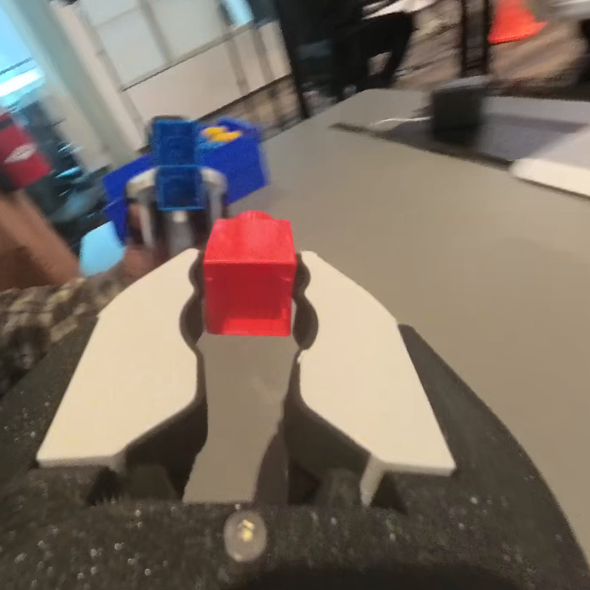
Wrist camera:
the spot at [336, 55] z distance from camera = 2224 millimeters
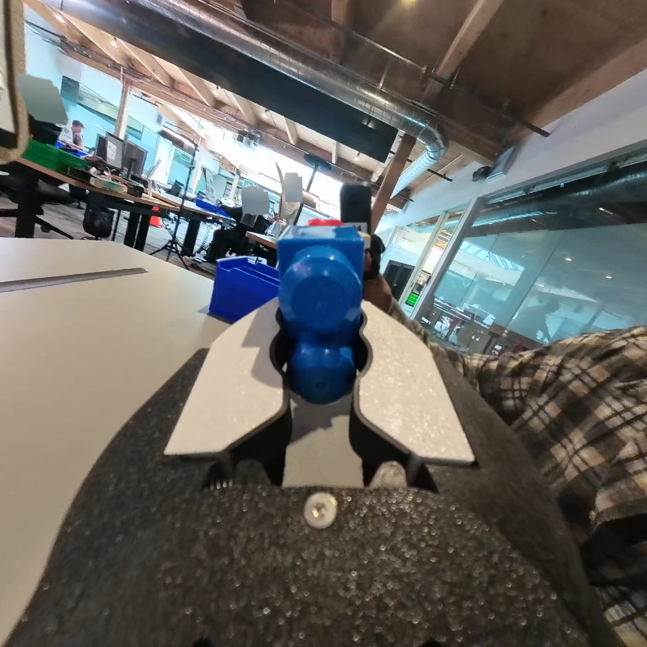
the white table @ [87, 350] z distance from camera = 296 millimeters
